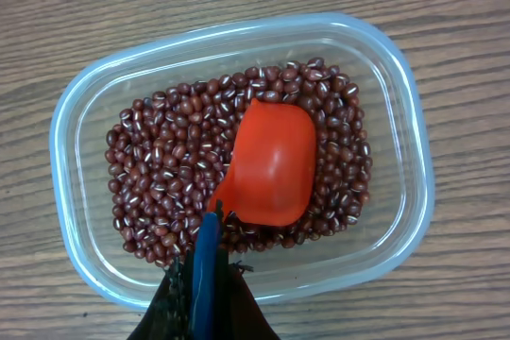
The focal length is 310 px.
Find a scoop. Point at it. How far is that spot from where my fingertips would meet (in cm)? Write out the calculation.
Where the fingertips would meet: at (213, 281), depth ≈ 9.5 cm
Scoop: at (263, 190), depth ≈ 13.4 cm
Forward = object depth - fingertip depth = 13.4 - 9.5 = 3.9 cm
Right of the fingertips ≈ 2.2 cm
Down from the fingertips ≈ -2.5 cm
Distance = sqrt(forward^2 + right^2 + down^2) = sqrt(3.9^2 + 2.2^2 + (-2.5)^2) = 5.1 cm
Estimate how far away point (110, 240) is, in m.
0.208
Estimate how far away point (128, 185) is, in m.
0.163
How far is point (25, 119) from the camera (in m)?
0.215
